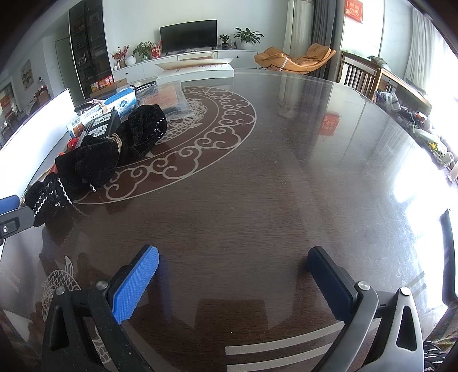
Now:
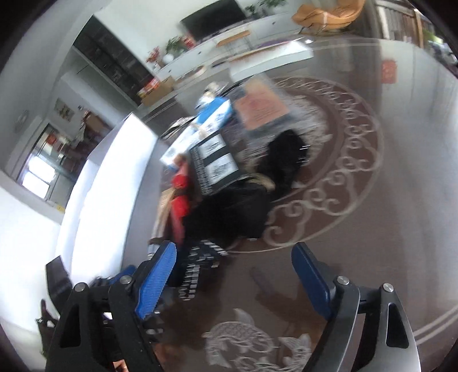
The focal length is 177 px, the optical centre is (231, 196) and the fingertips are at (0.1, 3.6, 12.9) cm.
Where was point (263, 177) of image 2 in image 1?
[116, 136]
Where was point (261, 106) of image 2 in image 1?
[160, 101]
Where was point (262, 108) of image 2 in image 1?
[160, 102]
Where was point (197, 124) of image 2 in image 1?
[103, 104]
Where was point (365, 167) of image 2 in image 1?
[220, 146]
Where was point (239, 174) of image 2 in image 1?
[105, 135]
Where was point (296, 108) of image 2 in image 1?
[185, 104]
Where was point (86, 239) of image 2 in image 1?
out of view
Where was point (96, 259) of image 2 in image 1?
out of view
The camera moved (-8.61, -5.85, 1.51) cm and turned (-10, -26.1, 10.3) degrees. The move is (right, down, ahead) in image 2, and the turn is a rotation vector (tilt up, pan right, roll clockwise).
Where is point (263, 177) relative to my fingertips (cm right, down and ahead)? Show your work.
In image 1: (116, 136)
Lens distortion: too large to triangulate
Depth by eye ≈ 15.8 cm
Right of the camera = (x - centre x) · depth / focal length = (263 - 231) · 15.8 / 177 = 2.9 cm
Down from the camera = (y - centre y) · depth / focal length = (177 - 196) · 15.8 / 177 = -1.7 cm
From the fingertips = (right, down, depth) - fingertips = (2.9, -1.7, 15.8) - (0.1, 3.6, 12.9) = (2.8, -5.3, 2.9) cm
Between the fingers? no
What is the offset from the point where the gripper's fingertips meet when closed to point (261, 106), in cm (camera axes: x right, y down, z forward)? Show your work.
In image 1: (160, 101)
Lens distortion: too large to triangulate
Depth by eye ≈ 24.8 cm
Right of the camera ≈ 4.7 cm
Down from the camera ≈ -14.1 cm
From the fingertips = (right, down, depth) - fingertips = (4.7, -14.1, 24.8) - (0.1, 3.6, 12.9) = (4.6, -17.7, 11.9) cm
Between the fingers? no
